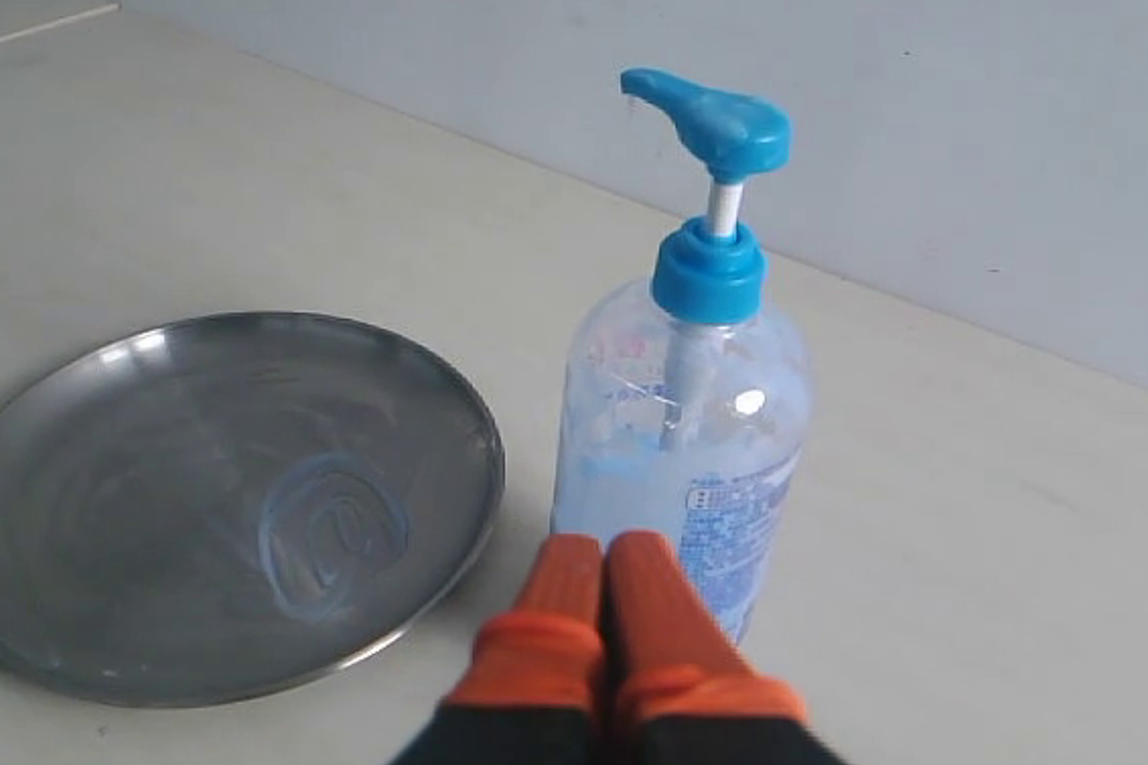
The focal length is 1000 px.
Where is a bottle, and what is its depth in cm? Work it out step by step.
Position in the image: (686, 396)
Edges: (579, 332), (806, 375)
Size in pixels = sqrt((806 - 579)^2 + (375 - 332)^2) = 231 px
Physical size ≈ 7.8 cm
Depth = focal length * physical size / size in pixels = 1000 * 7.8 / 231 = 33.8 cm
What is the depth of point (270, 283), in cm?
62.8
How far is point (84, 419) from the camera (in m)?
0.510
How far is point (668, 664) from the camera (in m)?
0.087
